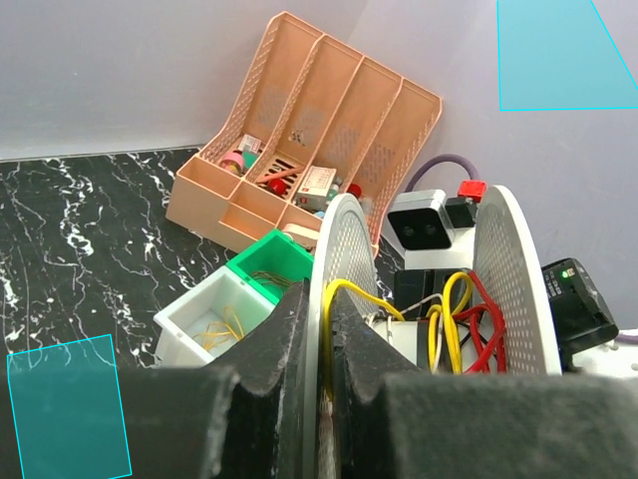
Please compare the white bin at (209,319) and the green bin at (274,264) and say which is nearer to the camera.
The white bin.
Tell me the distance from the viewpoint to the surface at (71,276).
About 54.1 centimetres.
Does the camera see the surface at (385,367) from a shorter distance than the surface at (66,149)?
Yes.
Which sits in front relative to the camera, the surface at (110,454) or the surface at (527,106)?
The surface at (110,454).
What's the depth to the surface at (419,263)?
About 32.7 centimetres.
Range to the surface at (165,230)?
About 66.1 centimetres.
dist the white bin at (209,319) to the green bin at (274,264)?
About 13.6 centimetres.
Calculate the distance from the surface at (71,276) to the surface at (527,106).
About 72.1 centimetres.
